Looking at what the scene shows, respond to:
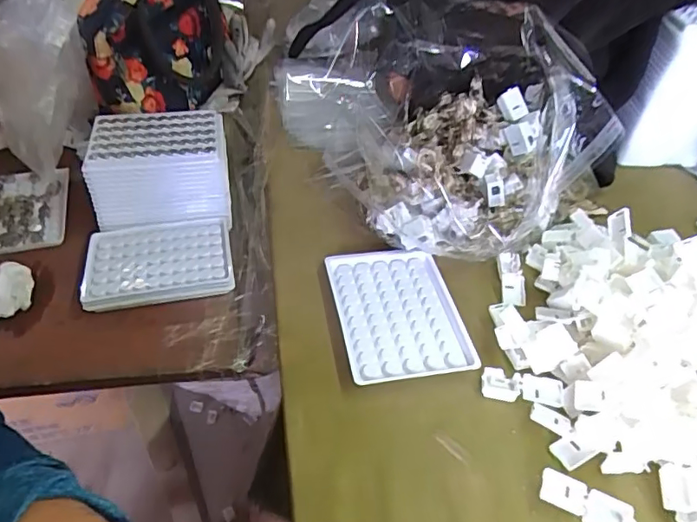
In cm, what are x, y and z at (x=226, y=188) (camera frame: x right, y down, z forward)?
(-12.0, -7.1, 53.7)

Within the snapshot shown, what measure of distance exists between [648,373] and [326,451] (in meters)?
0.221

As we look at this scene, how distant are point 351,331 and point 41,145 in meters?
0.407

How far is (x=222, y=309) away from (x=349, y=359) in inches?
5.82

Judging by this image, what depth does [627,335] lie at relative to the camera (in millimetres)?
387

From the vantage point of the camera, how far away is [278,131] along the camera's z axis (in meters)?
0.626

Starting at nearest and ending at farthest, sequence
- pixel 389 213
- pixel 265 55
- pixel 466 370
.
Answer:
pixel 466 370
pixel 389 213
pixel 265 55

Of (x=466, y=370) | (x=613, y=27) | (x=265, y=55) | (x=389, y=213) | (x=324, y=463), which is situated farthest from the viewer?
(x=265, y=55)

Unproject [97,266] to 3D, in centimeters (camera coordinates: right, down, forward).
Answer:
(-23.2, 0.5, 50.5)

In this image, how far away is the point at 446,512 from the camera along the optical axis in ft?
1.085

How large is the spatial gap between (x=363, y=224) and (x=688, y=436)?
11.61 inches

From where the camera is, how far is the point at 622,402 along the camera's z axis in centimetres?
36.1

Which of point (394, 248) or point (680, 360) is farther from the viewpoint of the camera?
point (394, 248)

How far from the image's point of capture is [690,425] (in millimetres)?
355

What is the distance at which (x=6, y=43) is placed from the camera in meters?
0.556

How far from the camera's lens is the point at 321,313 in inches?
17.30

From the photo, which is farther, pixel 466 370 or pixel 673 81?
pixel 673 81

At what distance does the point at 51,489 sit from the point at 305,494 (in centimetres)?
14.1

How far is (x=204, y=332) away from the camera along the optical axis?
18.76 inches

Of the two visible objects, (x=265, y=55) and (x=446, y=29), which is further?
(x=265, y=55)

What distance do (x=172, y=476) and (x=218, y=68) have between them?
0.532m

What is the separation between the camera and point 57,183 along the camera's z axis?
58.8 cm

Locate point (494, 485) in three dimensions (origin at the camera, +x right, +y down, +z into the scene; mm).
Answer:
(92, 142, 345)
